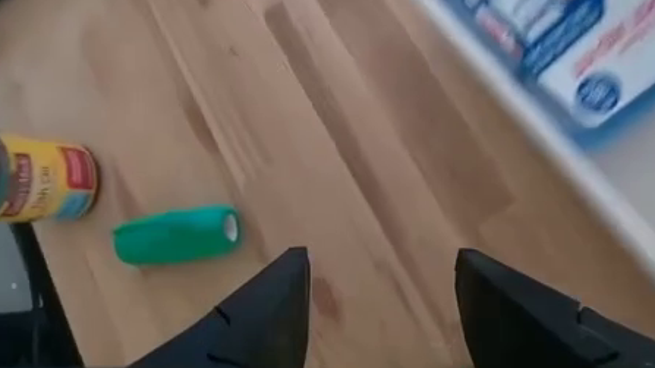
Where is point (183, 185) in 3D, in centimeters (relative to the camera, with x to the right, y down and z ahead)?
(-12.2, 0.1, 41.1)

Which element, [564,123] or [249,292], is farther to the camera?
[564,123]

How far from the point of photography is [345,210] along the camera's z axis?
13.78 inches

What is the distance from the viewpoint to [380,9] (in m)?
0.347

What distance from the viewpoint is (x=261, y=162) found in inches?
15.00

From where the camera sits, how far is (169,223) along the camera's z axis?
1.220ft

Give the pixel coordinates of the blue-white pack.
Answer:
(629, 8)

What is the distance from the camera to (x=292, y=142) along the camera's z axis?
371 millimetres

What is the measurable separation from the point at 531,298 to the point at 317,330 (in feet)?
0.962

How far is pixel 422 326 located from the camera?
32.2 cm

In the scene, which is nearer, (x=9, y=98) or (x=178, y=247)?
(x=178, y=247)

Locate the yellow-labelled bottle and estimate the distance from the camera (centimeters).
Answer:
(6, 182), 37.3 centimeters

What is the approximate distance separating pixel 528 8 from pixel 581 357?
0.791 ft

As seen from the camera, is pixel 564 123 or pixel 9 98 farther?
pixel 9 98

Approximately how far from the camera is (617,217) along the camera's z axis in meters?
0.270

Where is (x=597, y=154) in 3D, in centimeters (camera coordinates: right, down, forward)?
(16.3, -1.8, 28.0)

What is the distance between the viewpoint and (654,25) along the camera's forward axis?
231mm

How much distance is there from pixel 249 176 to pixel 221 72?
0.093 metres

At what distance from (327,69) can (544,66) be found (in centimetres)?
16.3
